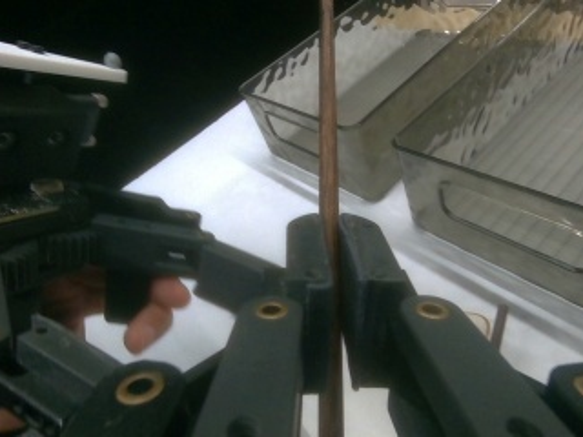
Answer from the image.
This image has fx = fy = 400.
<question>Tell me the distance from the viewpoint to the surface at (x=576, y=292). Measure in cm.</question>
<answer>The depth is 20.3 cm.</answer>
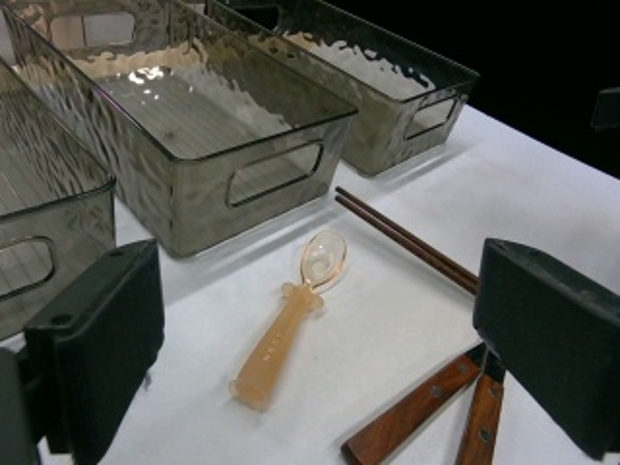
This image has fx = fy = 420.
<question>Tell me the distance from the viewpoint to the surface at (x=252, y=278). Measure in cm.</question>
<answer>The depth is 26.9 cm.</answer>
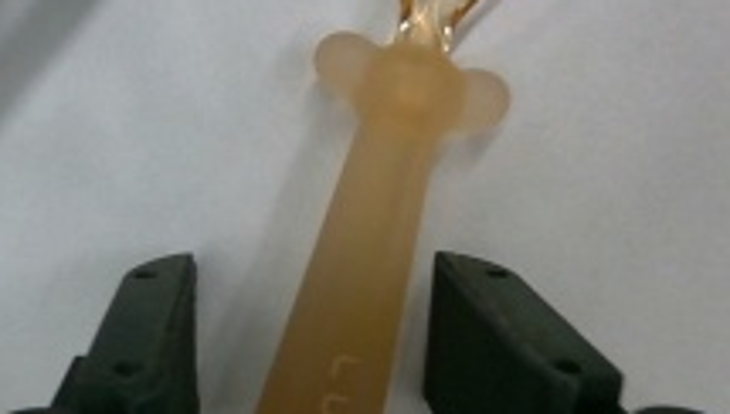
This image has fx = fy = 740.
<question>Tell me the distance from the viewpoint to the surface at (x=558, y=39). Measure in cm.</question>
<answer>The depth is 11.9 cm.</answer>
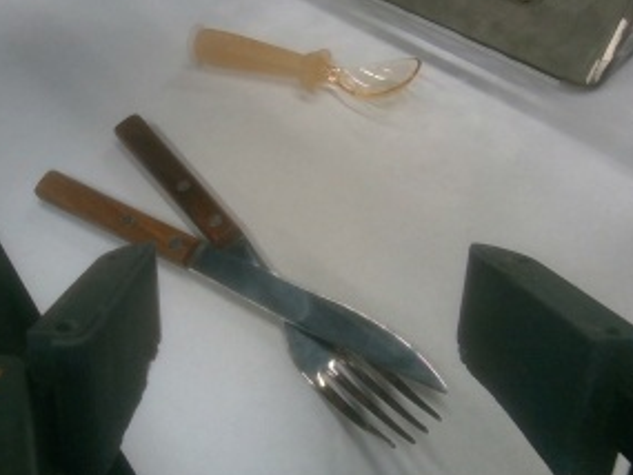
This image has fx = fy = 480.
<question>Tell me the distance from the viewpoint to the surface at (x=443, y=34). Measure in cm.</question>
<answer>The depth is 26.4 cm.</answer>
